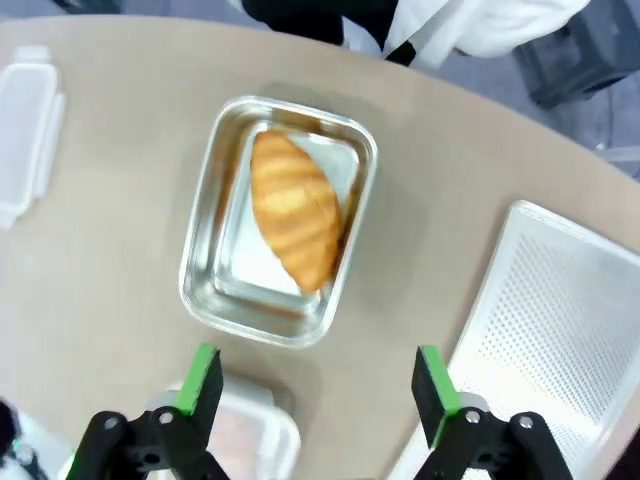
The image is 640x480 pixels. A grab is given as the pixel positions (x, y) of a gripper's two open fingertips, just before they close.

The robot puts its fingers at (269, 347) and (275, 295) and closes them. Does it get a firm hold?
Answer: Yes

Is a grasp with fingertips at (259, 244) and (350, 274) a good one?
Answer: Yes

